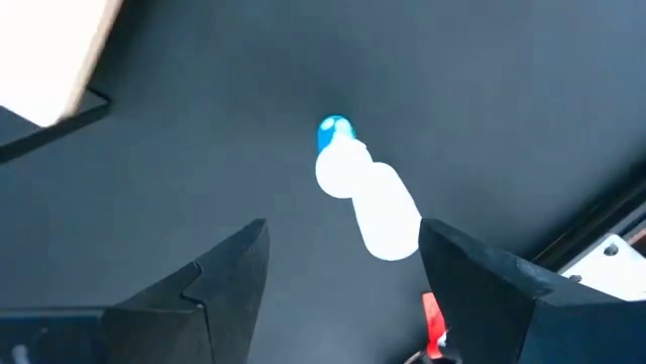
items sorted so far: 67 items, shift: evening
Q: Camera-to-spot @ <336, 142> range?
A: roughly 17.9 cm
Q: What is the direct line distance between the white bottle @ <389, 218> and the spot @ <336, 142>?
A: roughly 5.0 cm
Q: What's the camera's distance to the white bottle @ <389, 218>?
A: roughly 16.0 cm
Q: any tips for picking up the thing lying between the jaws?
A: grip gently around its middle
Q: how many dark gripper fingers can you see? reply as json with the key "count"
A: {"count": 2}
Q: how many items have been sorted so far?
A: 67 items have been sorted so far.
Q: How far does the spot at <271, 286> lie from the point of view of this shot?
A: roughly 25.5 cm
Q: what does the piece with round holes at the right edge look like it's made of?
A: it looks like it's made of metal.
